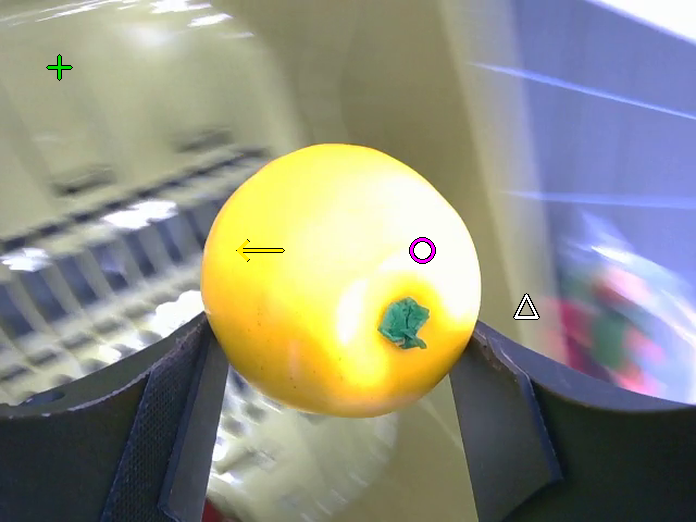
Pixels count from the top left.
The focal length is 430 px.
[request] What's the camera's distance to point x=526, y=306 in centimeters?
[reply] 18.3
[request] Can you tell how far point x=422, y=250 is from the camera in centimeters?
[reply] 9.6
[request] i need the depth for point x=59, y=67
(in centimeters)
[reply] 20.4
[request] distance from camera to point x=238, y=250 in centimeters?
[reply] 9.8
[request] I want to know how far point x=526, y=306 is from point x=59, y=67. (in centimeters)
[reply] 24.5
